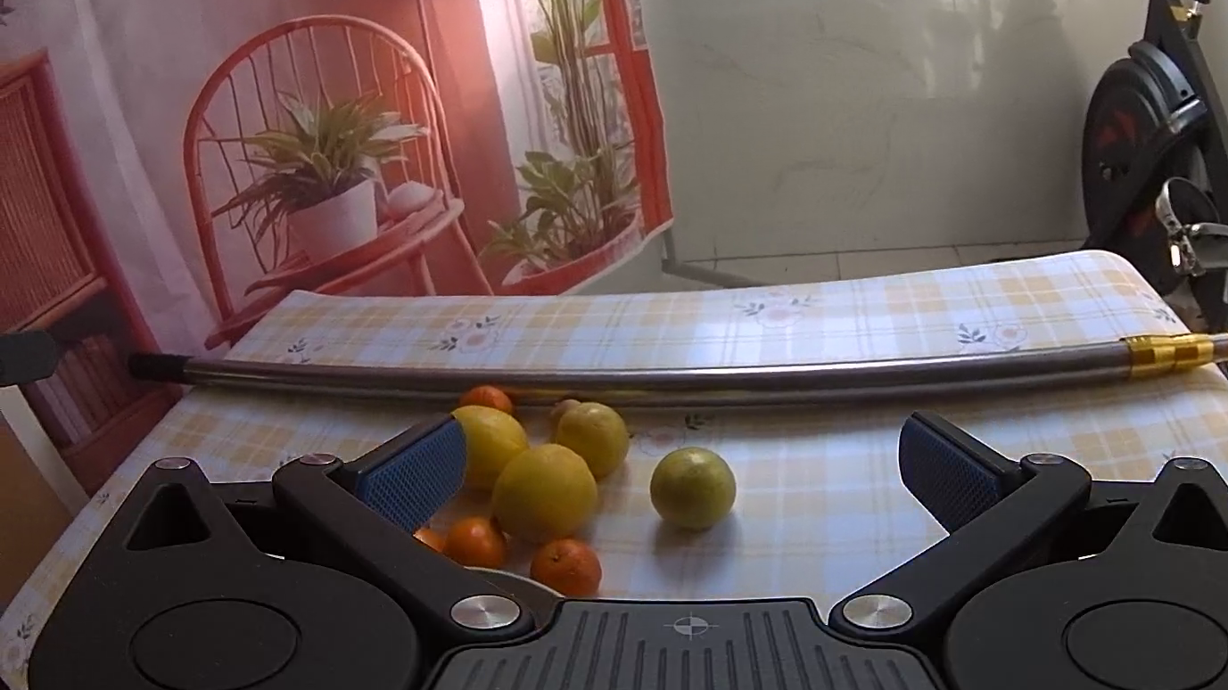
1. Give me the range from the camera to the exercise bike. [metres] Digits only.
0.847
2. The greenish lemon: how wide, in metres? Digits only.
0.048
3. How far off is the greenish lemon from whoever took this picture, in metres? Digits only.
0.346
